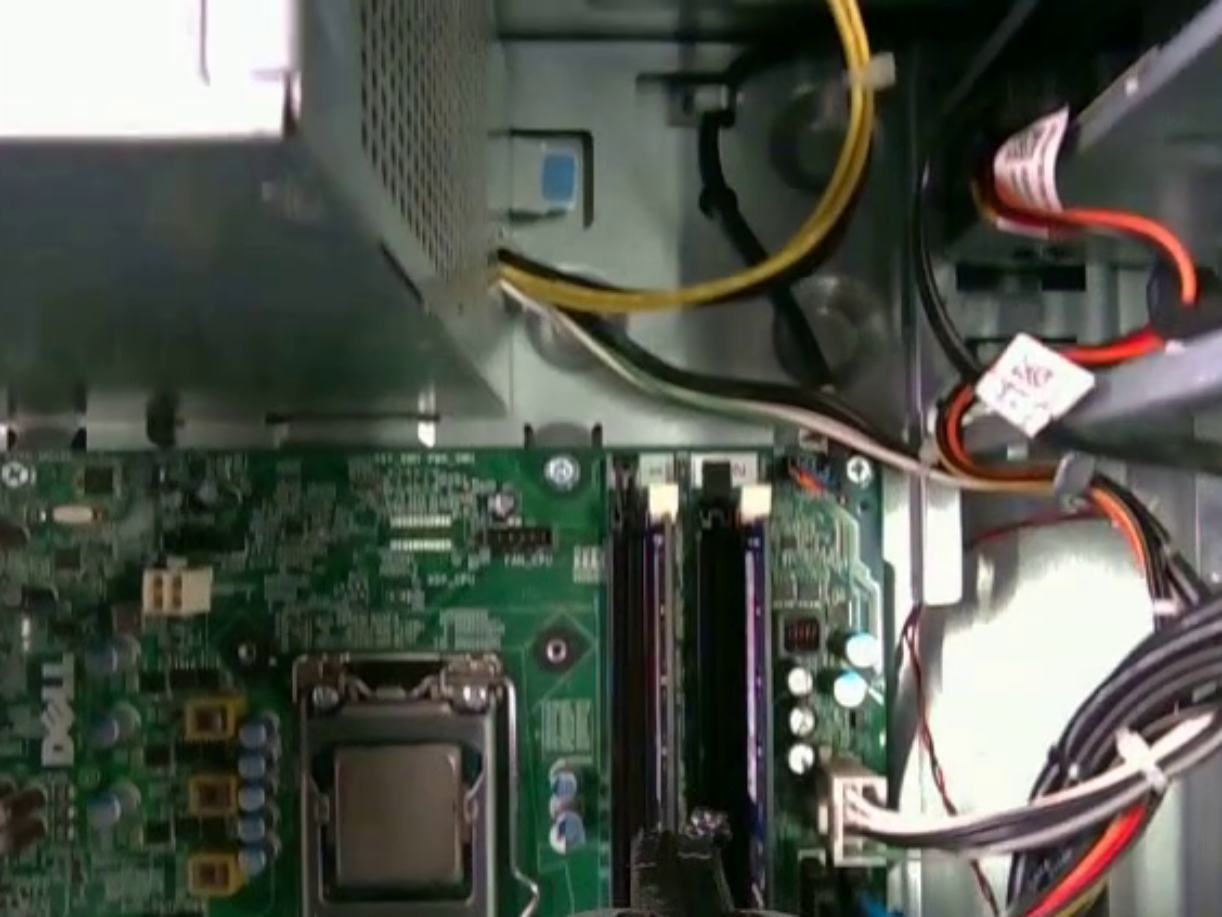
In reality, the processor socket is 3 centimeters wide.
